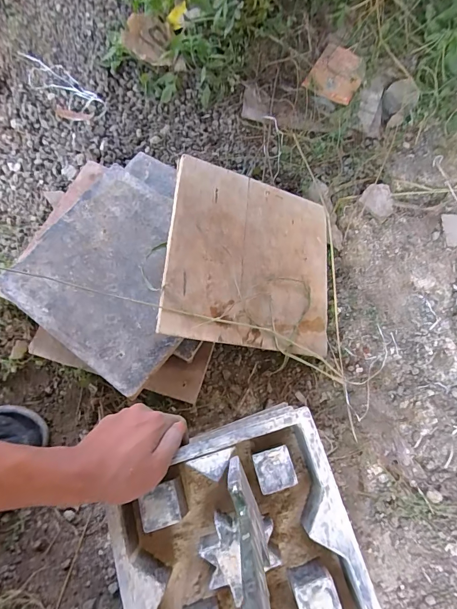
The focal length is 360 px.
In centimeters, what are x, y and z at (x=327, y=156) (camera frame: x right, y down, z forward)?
(16.6, -25.0, 59.6)

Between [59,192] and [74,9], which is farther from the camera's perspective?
[74,9]

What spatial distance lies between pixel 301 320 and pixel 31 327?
39.6 centimetres

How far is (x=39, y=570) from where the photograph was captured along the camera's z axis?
1.511 feet

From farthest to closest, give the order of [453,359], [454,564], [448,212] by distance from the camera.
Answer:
[448,212], [453,359], [454,564]

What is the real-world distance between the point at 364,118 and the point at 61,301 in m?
0.581

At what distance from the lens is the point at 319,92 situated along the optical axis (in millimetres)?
609

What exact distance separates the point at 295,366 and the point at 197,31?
1.953 feet

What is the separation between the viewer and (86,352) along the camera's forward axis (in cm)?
46.1

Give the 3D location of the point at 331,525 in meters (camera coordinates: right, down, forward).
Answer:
(0.101, 0.215, 0.350)

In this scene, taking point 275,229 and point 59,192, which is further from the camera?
point 59,192

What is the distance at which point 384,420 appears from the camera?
50.6 cm

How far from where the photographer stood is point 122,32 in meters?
0.626

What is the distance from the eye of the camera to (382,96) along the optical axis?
62.8cm

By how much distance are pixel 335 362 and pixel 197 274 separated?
0.244 m

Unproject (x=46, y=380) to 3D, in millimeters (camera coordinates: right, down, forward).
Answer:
(-269, 112, 529)

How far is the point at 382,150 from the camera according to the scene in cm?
61.5

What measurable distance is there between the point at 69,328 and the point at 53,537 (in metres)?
0.274

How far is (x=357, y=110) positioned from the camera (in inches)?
24.25

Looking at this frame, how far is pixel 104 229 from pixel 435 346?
519mm

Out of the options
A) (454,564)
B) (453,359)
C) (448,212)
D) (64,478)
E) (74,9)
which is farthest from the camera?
(74,9)

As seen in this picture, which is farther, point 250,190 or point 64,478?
point 250,190

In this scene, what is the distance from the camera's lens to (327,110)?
0.614m
